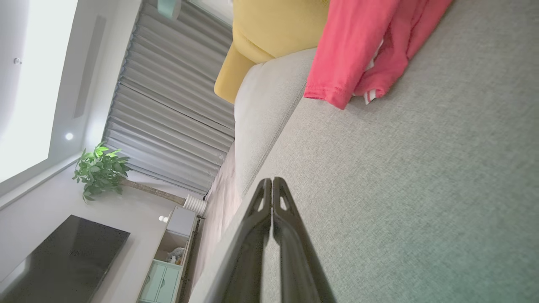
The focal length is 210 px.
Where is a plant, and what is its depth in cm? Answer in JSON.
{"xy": [99, 168], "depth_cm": 291.4}
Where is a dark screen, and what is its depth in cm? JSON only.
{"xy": [63, 257], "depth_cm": 202.0}
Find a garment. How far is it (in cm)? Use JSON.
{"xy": [358, 46], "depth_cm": 18.7}
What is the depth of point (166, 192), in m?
3.530
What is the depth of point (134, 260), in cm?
245.5
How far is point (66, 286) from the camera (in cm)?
182.6
